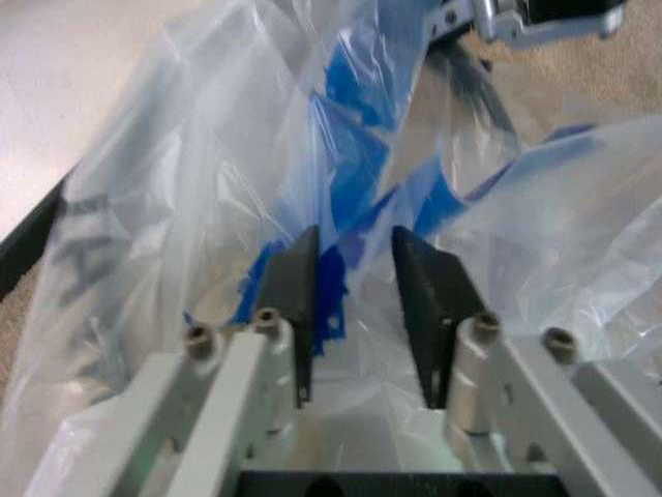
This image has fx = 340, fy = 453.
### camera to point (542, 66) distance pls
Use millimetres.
525

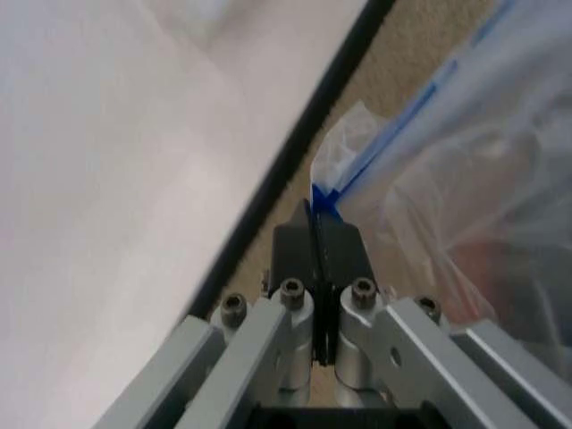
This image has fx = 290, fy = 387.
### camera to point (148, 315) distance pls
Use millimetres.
367

